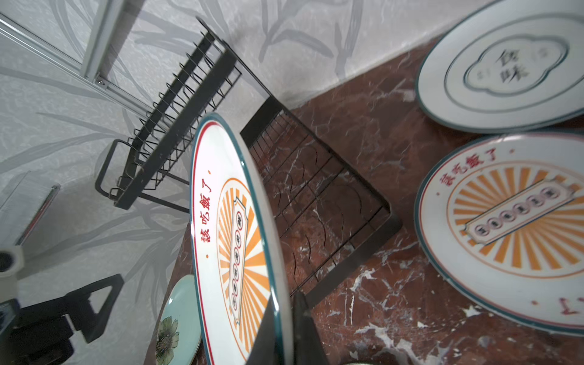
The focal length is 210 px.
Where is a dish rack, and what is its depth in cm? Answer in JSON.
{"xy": [335, 218], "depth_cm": 35.0}
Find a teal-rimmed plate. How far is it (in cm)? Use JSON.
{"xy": [238, 260], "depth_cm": 15.8}
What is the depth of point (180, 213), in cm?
76.4
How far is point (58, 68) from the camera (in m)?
0.565
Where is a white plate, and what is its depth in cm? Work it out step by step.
Pixel: (499, 200)
Opposite edges: (499, 136), (499, 314)
Size in pixels = 314 − 136 = 178 px
Actual size ≈ 17.7 cm
Distance from the camera = focal length × actual size / size in pixels = 210 × 17.7 / 178 = 20.9 cm
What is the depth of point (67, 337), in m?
0.252
